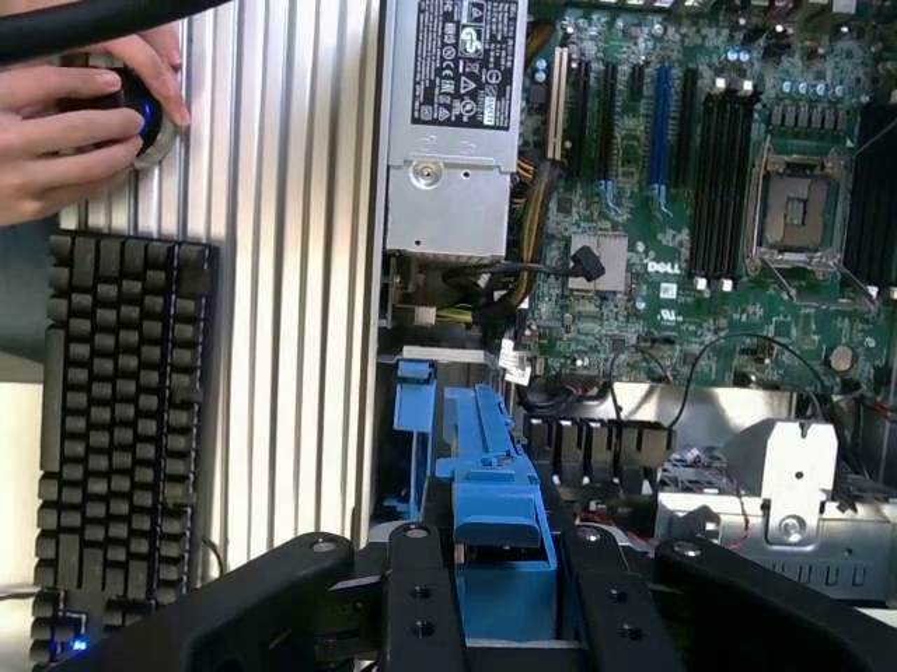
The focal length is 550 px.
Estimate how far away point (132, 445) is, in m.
0.439
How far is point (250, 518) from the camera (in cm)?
47.6
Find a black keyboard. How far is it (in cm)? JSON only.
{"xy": [129, 311], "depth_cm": 42.4}
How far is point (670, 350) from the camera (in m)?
0.447
